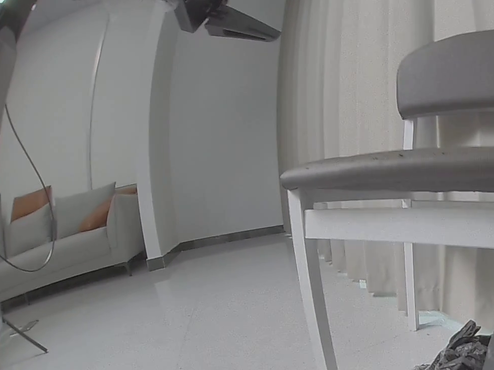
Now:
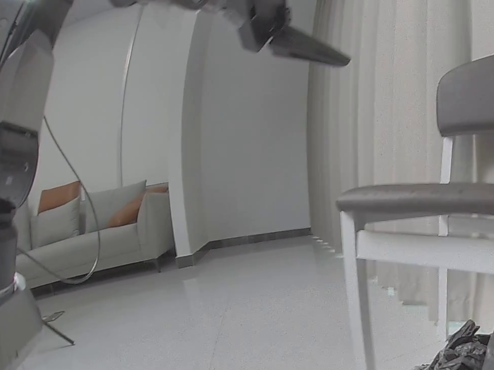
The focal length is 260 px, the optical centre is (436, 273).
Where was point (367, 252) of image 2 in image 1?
[316, 232]
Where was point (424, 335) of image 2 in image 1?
[394, 326]
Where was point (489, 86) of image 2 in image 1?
[450, 66]
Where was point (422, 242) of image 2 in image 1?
[368, 216]
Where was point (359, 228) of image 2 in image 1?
[306, 207]
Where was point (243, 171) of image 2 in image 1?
[212, 170]
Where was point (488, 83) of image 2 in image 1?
[449, 64]
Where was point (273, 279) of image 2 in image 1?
[244, 277]
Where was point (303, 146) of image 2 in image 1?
[273, 142]
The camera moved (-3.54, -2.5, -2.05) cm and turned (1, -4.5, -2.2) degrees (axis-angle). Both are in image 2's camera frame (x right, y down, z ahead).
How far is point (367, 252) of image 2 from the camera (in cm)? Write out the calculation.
Match in image 1: (316, 232)
Lens distortion: too large to triangulate
Depth ≈ 36.4 cm
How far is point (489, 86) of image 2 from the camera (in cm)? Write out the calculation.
Match in image 1: (450, 66)
Lens distortion: too large to triangulate
Depth ≈ 54.1 cm
